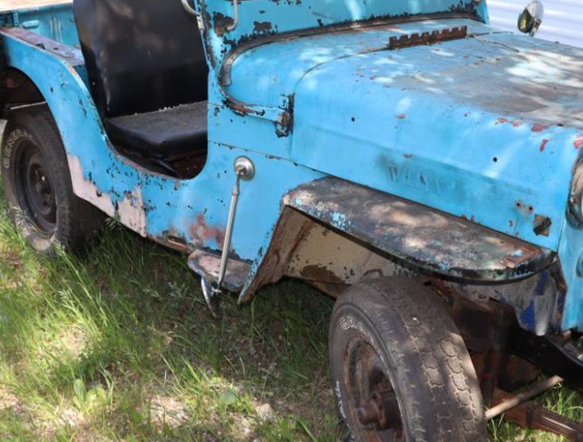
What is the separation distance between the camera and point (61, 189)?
392 cm

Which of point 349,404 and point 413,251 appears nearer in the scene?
point 413,251

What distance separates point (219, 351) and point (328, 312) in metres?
0.50

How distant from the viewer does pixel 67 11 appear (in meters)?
4.69

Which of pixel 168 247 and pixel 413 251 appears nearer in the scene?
pixel 413 251

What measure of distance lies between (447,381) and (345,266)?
74 centimetres

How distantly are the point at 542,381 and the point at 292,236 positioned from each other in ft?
3.05

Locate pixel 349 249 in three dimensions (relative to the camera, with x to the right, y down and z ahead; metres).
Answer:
(0.20, 0.10, 2.89)

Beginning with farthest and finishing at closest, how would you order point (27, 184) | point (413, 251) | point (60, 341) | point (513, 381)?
point (27, 184) > point (60, 341) > point (513, 381) > point (413, 251)

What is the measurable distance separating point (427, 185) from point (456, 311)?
0.43m

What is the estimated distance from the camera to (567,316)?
7.66 feet

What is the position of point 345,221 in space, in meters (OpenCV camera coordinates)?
(0.15, 0.00, 2.38)

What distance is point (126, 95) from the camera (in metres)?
3.78

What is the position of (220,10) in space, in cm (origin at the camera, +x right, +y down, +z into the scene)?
(-24, -73, 296)

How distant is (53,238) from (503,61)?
2298 millimetres

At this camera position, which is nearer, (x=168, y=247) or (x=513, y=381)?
(x=513, y=381)

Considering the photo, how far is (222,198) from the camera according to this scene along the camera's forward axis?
3.06m

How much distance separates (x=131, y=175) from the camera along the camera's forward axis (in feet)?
11.2

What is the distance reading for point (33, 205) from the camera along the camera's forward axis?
4.38 meters

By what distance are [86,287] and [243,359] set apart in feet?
2.75

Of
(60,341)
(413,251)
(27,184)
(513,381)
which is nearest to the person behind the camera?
(413,251)

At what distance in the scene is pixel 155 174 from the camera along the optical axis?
333 centimetres

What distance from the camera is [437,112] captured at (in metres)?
2.39
